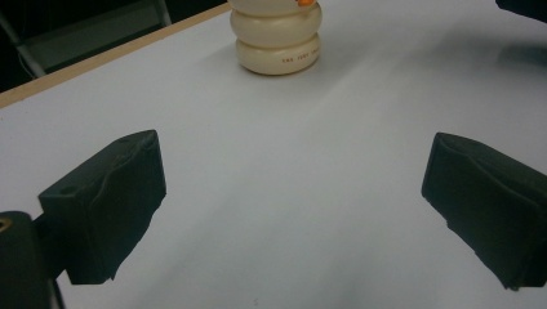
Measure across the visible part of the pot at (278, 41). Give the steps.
Real size ≈ 9.3 cm
Opposite edges: (236, 37), (319, 37)
Apparent size = 319 - 236 = 83 px
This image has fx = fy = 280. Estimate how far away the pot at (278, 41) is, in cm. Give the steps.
Distance = focal length · real size / apparent size = 280 · 9.3 / 83 = 31.4 cm
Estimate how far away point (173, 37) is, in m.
0.440
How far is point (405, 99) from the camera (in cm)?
27.6
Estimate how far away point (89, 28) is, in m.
1.473
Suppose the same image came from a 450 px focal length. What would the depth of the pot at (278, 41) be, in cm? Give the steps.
Distance = focal length · real size / apparent size = 450 · 9.3 / 83 = 50.4 cm
